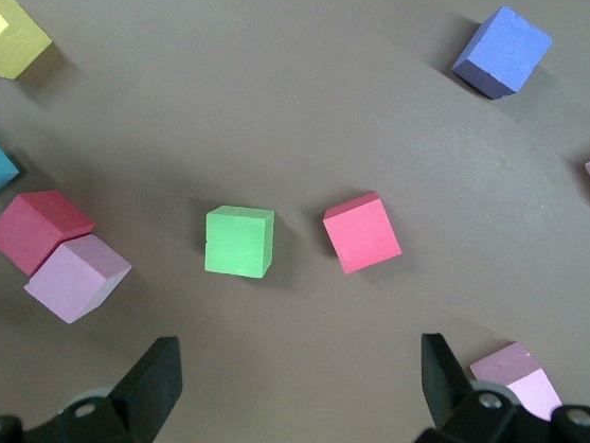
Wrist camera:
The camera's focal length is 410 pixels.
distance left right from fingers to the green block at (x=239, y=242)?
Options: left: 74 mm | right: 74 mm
left: 74 mm
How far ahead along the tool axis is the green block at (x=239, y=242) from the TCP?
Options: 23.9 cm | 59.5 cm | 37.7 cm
23.9 cm
